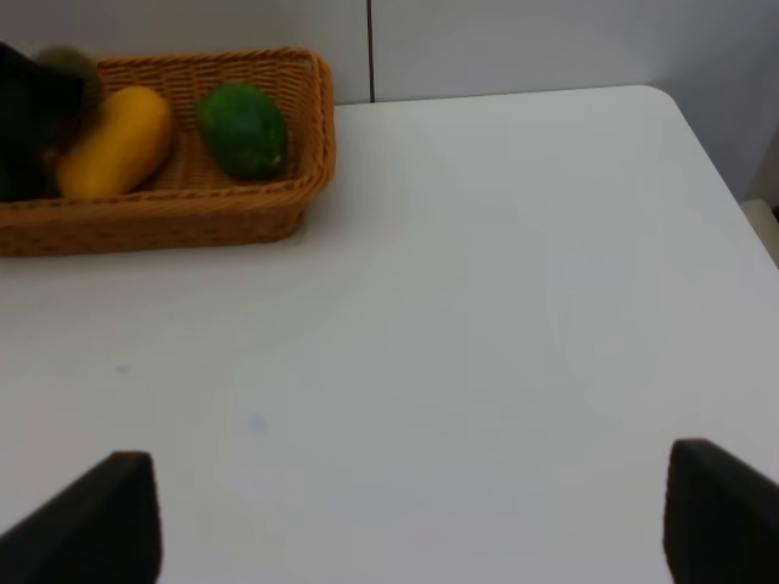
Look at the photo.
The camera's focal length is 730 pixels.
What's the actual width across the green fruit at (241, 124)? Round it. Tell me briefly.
The green fruit at (241, 124): about 6 cm.
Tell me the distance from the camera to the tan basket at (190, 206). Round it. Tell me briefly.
49 cm, roughly.
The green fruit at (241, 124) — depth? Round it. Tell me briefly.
Depth: 56 cm.
